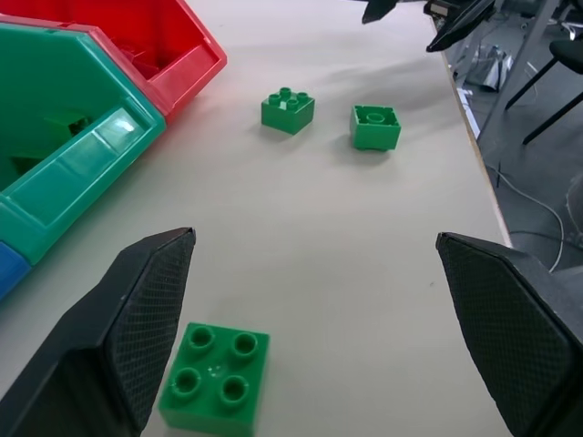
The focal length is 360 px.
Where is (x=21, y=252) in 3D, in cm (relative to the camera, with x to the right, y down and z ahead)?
(-11.1, 1.4, 14.6)

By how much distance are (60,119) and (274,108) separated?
147 mm

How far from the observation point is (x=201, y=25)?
312 mm

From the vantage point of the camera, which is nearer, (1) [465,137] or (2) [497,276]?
(2) [497,276]

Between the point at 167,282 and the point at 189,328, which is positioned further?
the point at 189,328

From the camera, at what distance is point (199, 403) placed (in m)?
0.118

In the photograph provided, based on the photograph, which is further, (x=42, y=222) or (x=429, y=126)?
(x=429, y=126)

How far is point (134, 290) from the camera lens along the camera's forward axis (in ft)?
0.214

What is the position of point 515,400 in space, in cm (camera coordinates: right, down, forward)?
(4.3, 3.5, 6.7)

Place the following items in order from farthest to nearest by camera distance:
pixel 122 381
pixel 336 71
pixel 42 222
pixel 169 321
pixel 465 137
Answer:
pixel 336 71, pixel 465 137, pixel 42 222, pixel 169 321, pixel 122 381

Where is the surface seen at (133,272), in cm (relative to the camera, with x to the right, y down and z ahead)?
(-3.0, 1.0, 6.9)

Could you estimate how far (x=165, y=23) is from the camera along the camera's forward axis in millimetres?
306

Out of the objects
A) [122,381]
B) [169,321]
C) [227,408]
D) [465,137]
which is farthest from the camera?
[465,137]

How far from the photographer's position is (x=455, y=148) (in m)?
0.269

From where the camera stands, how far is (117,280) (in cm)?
6.7

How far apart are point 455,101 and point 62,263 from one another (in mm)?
337

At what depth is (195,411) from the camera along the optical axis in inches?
4.58

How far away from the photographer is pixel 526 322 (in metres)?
0.065

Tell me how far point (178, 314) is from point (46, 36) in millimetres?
212

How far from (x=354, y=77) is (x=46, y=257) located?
1.019 ft

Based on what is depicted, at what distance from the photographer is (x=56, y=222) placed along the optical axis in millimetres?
162

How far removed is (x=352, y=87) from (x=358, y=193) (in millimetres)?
163

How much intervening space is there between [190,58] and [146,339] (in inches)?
10.71
